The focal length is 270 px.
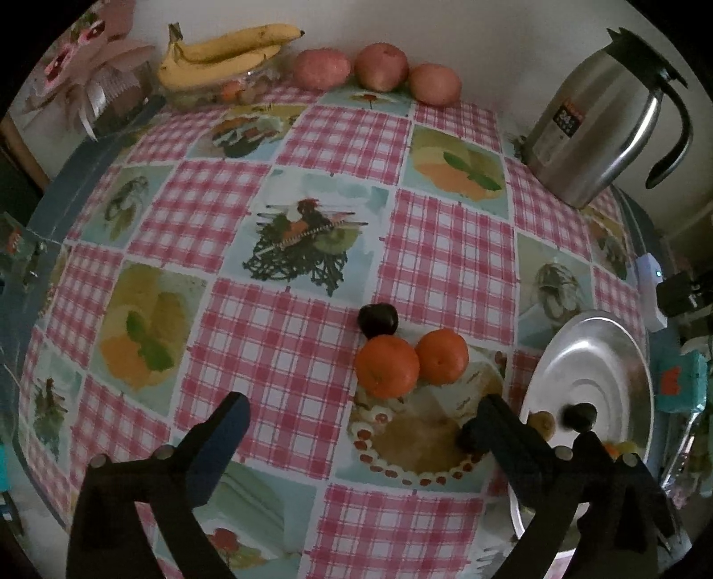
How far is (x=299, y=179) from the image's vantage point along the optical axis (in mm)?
227

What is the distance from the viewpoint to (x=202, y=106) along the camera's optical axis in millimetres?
262

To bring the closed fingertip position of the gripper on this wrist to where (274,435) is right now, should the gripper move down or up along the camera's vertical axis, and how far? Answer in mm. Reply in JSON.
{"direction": "down", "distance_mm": 48}

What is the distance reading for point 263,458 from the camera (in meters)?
0.16

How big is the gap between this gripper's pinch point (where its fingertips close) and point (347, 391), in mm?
54

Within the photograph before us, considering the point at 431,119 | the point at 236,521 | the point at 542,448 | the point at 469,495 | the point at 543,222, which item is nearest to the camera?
the point at 542,448

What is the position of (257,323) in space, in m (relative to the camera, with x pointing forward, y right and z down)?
(0.188, -0.075, 0.007)

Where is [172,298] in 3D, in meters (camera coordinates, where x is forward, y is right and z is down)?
(0.186, -0.155, -0.013)

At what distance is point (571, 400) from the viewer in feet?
0.62

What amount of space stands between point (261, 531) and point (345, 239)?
234 mm

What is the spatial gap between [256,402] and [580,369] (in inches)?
11.19

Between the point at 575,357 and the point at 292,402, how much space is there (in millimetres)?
251

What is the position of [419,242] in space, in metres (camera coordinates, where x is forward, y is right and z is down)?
(0.217, 0.047, -0.058)

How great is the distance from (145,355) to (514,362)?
30.0cm

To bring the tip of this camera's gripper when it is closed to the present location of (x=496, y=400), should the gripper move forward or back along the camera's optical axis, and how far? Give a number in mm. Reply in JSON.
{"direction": "back", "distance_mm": 35}

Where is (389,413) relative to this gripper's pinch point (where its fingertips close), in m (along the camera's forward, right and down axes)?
(0.048, 0.019, 0.033)

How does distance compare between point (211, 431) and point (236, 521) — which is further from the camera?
point (236, 521)

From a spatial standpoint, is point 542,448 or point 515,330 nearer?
point 542,448

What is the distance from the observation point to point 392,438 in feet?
0.57

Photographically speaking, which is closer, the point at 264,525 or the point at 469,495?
the point at 264,525

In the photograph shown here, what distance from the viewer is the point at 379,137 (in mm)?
250

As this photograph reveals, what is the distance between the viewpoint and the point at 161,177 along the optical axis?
0.22 meters

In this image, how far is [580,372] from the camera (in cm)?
19.7

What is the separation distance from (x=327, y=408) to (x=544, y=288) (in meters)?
0.22

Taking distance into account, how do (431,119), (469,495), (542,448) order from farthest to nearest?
(431,119) > (469,495) > (542,448)

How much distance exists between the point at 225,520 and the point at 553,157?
48.1cm

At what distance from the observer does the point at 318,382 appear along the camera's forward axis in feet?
0.59
